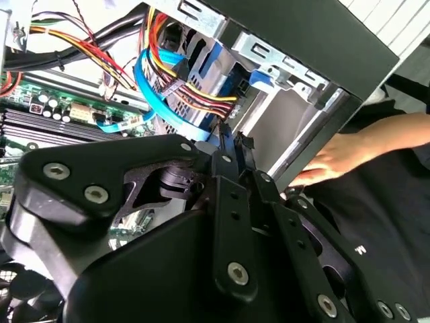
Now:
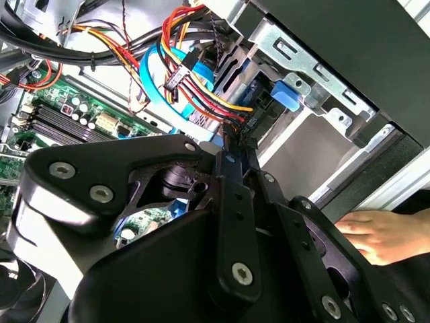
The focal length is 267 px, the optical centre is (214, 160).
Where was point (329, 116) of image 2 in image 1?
[294, 88]
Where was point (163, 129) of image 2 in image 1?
[134, 105]
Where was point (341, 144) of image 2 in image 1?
[302, 102]
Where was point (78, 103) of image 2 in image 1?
[47, 100]
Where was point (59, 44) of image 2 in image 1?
[19, 50]
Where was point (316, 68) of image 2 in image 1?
[285, 60]
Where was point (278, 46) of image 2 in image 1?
[255, 49]
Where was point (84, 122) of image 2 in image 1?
[58, 117]
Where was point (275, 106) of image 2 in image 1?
[252, 89]
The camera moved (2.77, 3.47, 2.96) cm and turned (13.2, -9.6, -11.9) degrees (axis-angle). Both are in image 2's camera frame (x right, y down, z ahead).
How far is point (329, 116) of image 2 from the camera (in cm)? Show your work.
Match in image 1: (294, 88)
Lens distortion: small
Corrected for the turn = (294, 88) rotated by (-13.2, 9.6, 11.9) degrees = (350, 171)
Parallax in y = 171 - 116 = 55 px
Pixels from centre = 171 - 160 = 11 px
Depth = (focal length * move down - pixels from centre * move ahead) / parallax = (267 * 3.47 - 11 * 2.96) / 55 = (926.49 - 32.56) / 55 = 893.93 / 55 = 16.3 cm
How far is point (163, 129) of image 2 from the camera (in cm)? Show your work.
Match in image 1: (134, 105)
Lens distortion: small
Corrected for the turn = (134, 105) rotated by (-13.2, 9.6, 11.9) degrees = (188, 158)
Parallax in y = 158 - 129 = 29 px
Pixels from centre = 158 - 160 = -2 px
Depth = (focal length * move down - pixels from centre * move ahead) / parallax = (267 * 3.47 - (-2) * 2.96) / 29 = (926.49 - (-5.92)) / 29 = 932.41 / 29 = 32.2 cm
